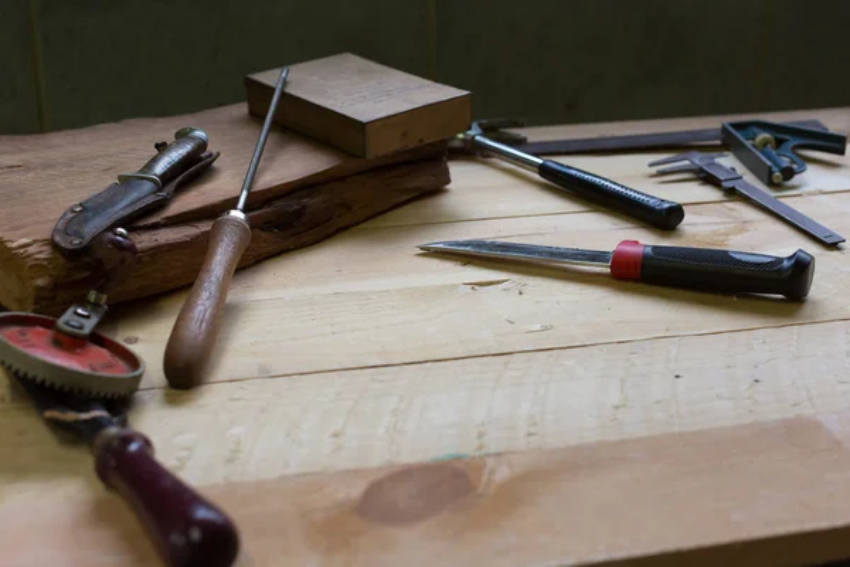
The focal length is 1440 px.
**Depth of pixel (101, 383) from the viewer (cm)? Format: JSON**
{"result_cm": 79.5}

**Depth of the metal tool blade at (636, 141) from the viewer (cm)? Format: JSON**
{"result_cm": 122.7}

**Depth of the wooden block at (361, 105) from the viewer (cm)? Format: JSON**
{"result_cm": 107.1}

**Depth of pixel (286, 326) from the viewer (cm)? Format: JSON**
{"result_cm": 91.1}

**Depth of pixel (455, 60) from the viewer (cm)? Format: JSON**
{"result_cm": 144.7}

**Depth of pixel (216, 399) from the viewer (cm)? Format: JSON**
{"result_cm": 83.7}

